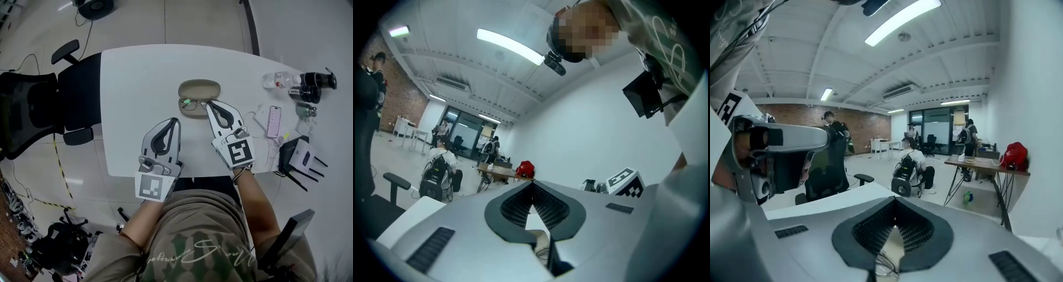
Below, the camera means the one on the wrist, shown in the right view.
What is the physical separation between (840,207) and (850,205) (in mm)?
42

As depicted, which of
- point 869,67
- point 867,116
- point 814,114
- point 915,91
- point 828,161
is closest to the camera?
point 828,161

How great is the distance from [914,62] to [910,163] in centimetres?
223.8

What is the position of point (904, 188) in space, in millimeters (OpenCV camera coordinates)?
(283, 749, 1443)

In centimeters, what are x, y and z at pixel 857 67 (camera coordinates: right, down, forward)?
(-82.3, -205.3, 242.2)

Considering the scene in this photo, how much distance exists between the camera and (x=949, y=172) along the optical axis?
2456mm

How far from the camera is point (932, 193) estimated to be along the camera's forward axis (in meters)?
1.54

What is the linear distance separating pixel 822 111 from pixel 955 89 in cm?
574.7

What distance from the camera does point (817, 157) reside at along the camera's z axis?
2.872ft

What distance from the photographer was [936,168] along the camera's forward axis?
283.1cm

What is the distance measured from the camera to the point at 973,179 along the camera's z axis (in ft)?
6.00

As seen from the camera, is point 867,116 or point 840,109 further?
point 867,116

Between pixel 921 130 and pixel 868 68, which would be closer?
pixel 868 68

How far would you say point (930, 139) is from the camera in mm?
4785

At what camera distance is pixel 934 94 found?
3.85 meters

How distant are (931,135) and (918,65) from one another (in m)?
3.36

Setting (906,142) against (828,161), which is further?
(906,142)

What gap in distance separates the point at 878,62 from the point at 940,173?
11.158 feet

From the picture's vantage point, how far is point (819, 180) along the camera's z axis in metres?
0.84

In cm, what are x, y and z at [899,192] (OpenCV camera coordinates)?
(20.1, 84.9, 152.7)

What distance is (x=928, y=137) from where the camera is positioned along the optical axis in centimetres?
484.9

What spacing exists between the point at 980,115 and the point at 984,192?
3.63 meters

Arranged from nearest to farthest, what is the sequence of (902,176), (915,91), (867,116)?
1. (902,176)
2. (915,91)
3. (867,116)
